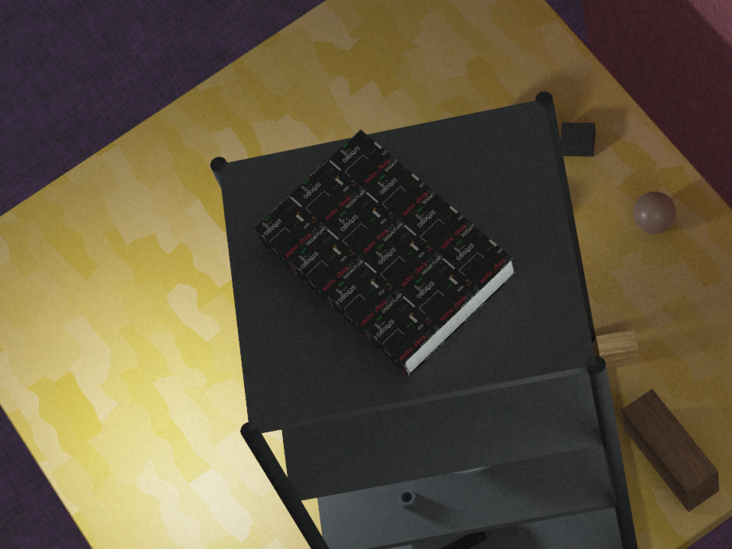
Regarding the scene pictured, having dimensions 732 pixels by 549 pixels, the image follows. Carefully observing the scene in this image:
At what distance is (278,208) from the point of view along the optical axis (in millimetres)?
2184

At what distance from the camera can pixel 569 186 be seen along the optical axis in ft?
9.449

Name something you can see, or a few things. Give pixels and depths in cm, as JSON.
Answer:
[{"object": "ball", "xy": [654, 213], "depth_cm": 278.3}]

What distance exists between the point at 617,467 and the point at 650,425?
0.322 m

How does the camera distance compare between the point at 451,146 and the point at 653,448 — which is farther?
the point at 653,448

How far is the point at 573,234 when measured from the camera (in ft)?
8.190

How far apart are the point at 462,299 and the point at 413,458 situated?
10.36 inches

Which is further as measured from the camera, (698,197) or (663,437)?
(698,197)

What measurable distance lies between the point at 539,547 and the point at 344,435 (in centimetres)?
44.2

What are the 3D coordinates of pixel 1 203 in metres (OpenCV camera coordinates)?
(-0.648, -0.126, 3.812)

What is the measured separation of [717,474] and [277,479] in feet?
2.120

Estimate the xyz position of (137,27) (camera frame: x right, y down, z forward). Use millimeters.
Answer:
(-419, -454, 3925)

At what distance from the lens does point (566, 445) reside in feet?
7.467

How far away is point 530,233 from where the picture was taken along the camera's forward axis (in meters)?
2.163

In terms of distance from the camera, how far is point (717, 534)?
10.940 feet

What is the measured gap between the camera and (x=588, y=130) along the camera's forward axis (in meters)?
2.885

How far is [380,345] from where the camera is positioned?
6.935ft

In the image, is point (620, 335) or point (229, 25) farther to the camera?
point (229, 25)
